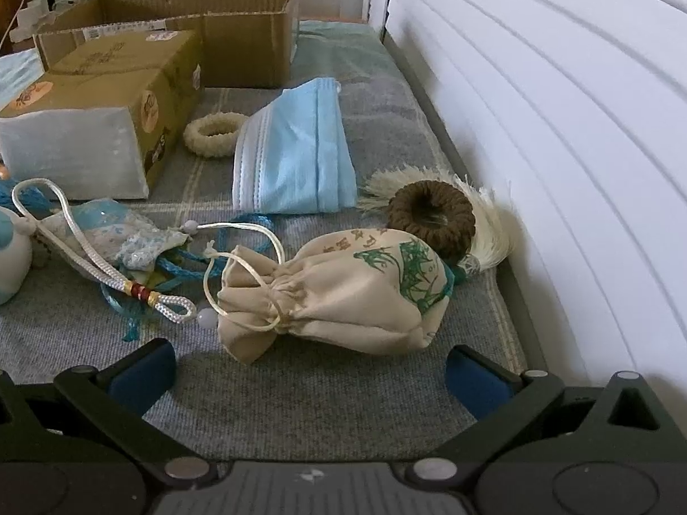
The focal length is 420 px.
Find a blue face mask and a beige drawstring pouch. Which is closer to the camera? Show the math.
Blue face mask: at (293, 161), depth ≈ 20.2 cm
Beige drawstring pouch: at (369, 291), depth ≈ 12.4 cm
Depths: 12.4 < 20.2
Closer to the camera: beige drawstring pouch
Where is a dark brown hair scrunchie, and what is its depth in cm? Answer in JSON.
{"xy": [434, 212], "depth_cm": 20.0}
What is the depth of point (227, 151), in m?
0.244
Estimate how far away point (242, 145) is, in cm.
20.7
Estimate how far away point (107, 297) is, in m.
0.158
